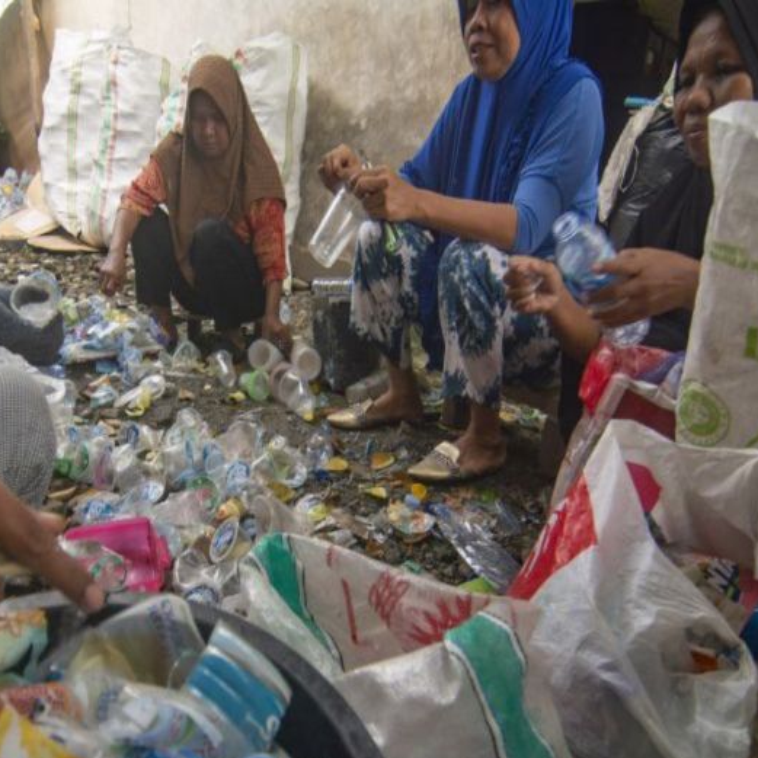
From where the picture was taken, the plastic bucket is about 0.755 metres away.
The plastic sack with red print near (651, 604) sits 0.940 metres from the camera.
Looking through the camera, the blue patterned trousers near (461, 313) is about 1.819 metres away.
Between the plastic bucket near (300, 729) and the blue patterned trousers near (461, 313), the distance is 1.207 metres.
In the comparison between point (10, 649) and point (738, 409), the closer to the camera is point (10, 649).
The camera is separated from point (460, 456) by 1.930 metres.
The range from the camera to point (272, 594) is 1.020 metres.
